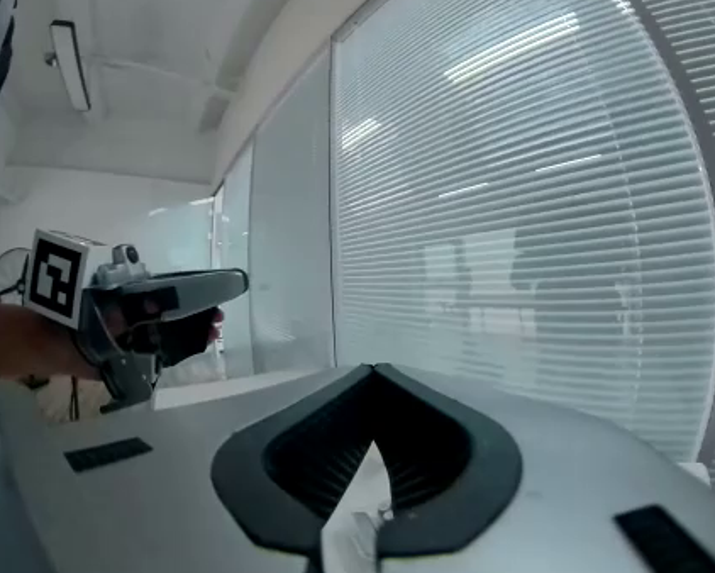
Which one is more in the foreground, the point at (302, 200) or the point at (407, 178)?
Answer:
The point at (407, 178) is closer to the camera.
Depth to the point at (424, 82), please. (Unit: millimetres)
Answer:
The camera is 577 millimetres from the point at (424, 82).
What's the camera's distance to the point at (353, 236)? (Unit: millimetres)
Answer:
Somewhere near 898 millimetres.
